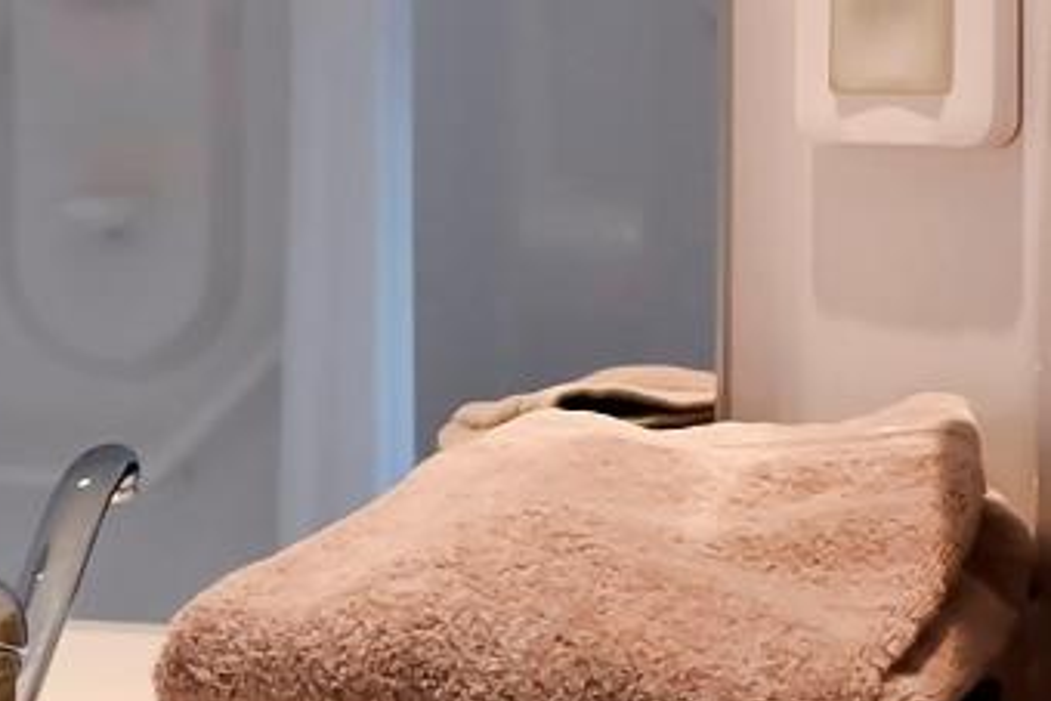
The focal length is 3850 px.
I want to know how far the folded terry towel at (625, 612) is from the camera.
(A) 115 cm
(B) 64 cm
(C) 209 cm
A
